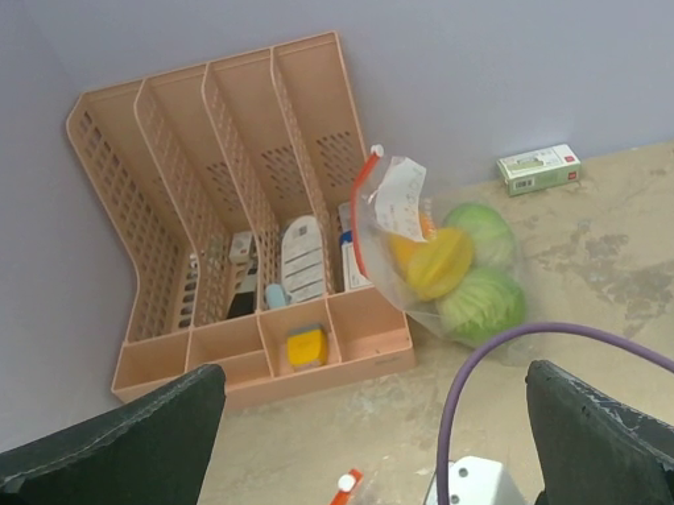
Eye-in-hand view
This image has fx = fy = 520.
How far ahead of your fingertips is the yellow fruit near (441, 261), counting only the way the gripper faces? Estimated 0.309 meters.
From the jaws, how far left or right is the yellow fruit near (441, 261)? Probably 0.052 meters to the right.
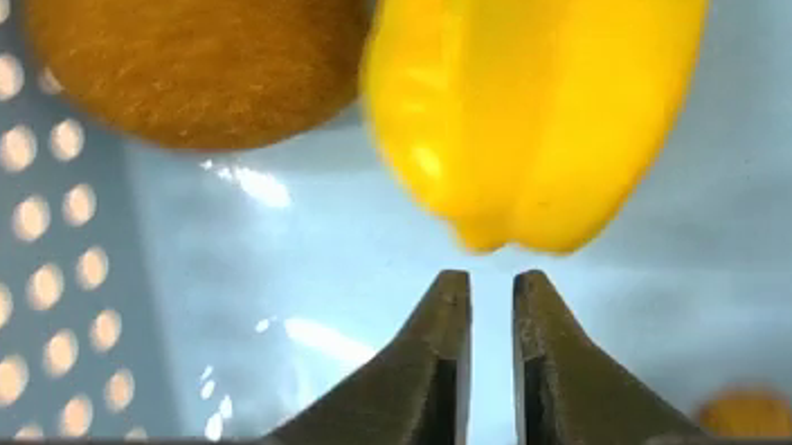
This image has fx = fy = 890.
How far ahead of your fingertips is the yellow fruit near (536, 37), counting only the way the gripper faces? Estimated 0.035 meters.
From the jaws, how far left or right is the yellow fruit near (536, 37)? Probably 0.008 meters to the right.
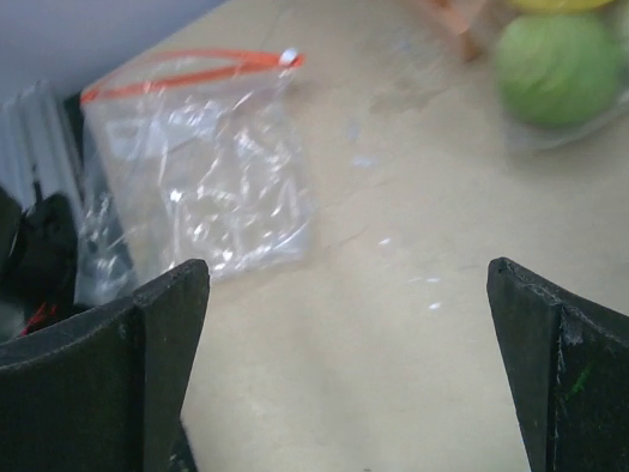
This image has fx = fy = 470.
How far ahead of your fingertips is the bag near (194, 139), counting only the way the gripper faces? Estimated 0.312 meters.
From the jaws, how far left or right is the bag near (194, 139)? Probably 0.171 meters to the left.
